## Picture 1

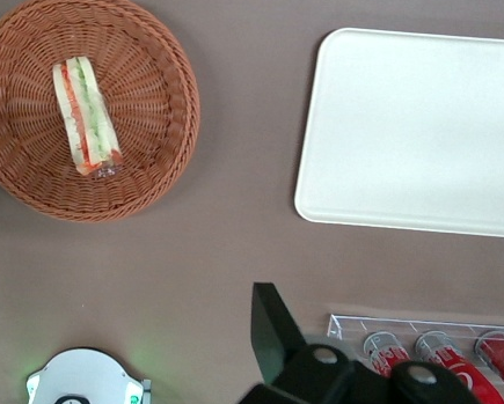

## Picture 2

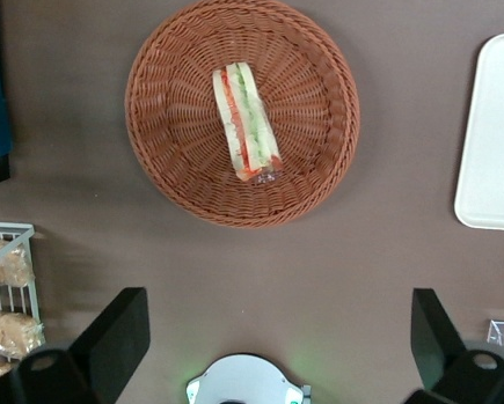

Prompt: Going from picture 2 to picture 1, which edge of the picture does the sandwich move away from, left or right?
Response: right

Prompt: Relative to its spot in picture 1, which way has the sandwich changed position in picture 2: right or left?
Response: right

